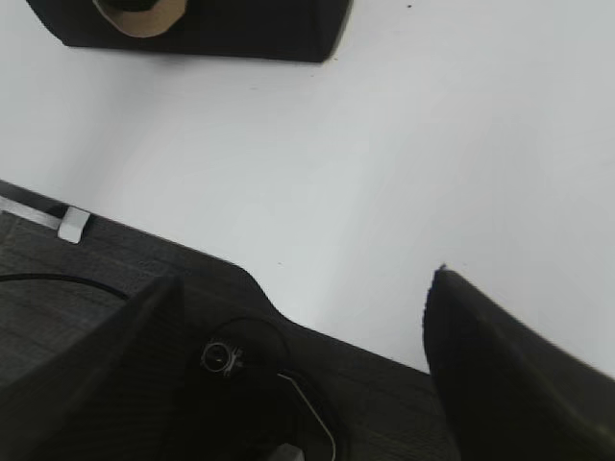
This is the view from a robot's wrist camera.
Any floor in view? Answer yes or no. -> Yes.
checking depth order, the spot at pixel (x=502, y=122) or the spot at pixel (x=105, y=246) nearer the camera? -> The spot at pixel (x=502, y=122), it seems.
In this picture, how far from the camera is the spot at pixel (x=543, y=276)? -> Roughly 30.7 centimeters.
